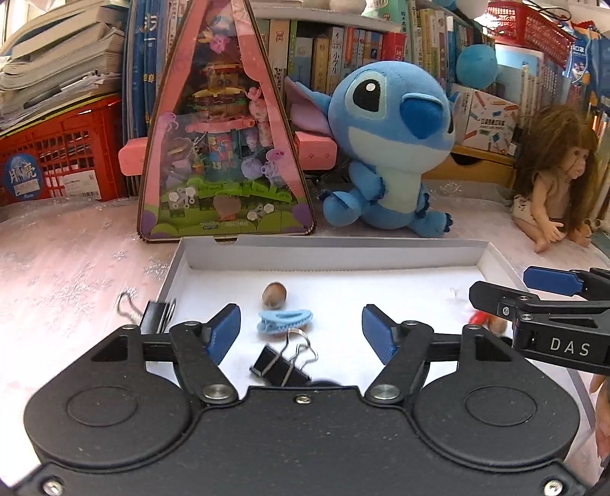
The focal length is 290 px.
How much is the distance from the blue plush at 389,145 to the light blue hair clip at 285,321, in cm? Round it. The 3D distance between the blue plush at 389,145 and the light blue hair clip at 285,321 comes to 18 centimeters.
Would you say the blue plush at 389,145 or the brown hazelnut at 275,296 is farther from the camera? Of the blue plush at 389,145 and the brown hazelnut at 275,296, the more distant from the viewpoint is the blue plush.
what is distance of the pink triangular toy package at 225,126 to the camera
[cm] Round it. The depth of the pink triangular toy package at 225,126 is 23 centimeters.
